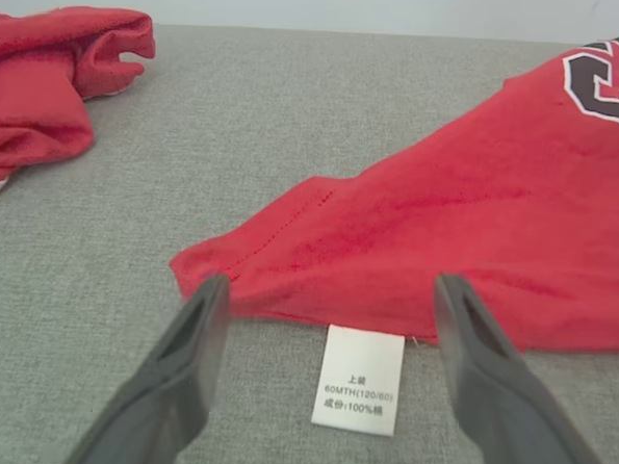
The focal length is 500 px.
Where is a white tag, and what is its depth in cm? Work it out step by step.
Pixel: (364, 354)
Edges: (351, 430), (368, 331)
Span in pixels = √((368 − 351)² + (430 − 331)²) = 100 px
Real span ≈ 3.5 cm
Depth = focal length × real span / span in pixels = 500 × 3.5 / 100 = 17.5 cm
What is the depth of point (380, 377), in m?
0.17
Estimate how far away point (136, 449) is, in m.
0.07
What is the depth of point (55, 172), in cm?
24.3
